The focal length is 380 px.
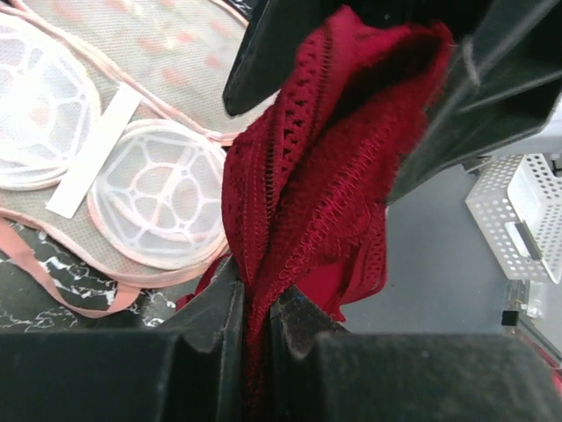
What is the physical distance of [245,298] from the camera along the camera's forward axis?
0.323 ft

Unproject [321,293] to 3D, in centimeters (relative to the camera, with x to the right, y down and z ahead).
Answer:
(1.9, 3.8, 17.6)

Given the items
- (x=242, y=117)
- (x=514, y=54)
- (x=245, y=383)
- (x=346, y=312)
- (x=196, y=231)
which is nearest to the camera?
(x=245, y=383)

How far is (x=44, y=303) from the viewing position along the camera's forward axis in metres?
0.307

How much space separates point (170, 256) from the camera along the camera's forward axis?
353 mm

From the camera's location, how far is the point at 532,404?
3.1cm

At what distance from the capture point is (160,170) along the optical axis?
385mm

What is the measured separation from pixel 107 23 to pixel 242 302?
16.06 inches

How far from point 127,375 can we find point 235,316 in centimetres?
5.4

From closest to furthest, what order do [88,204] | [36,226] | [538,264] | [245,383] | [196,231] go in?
[245,383]
[36,226]
[88,204]
[196,231]
[538,264]

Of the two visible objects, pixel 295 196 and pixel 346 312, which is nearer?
pixel 295 196

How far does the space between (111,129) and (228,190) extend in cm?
28.4

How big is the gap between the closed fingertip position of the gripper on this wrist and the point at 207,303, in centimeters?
5.8

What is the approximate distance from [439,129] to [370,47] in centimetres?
4.1

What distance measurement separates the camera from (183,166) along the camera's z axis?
0.396 meters

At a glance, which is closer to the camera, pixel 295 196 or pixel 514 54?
pixel 295 196

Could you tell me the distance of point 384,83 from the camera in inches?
4.24

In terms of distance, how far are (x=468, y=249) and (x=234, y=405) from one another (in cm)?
72.6

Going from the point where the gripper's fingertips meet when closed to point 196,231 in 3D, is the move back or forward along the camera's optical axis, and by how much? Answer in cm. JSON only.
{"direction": "forward", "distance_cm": 23.1}

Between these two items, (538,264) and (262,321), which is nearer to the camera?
(262,321)

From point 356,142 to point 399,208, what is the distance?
1.746 ft

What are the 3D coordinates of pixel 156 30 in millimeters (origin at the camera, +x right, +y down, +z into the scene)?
(-141, -204, 423)

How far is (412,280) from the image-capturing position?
0.593 metres

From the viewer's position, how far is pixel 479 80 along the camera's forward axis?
4.76 inches

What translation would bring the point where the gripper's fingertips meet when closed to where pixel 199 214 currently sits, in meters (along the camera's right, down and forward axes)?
(-0.075, -0.016, 0.241)

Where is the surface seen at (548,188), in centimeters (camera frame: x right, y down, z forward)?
(60.2, -5.0, 87.7)

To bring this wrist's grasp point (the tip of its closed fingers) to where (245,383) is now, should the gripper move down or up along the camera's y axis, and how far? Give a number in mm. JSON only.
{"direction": "down", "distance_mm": 21}
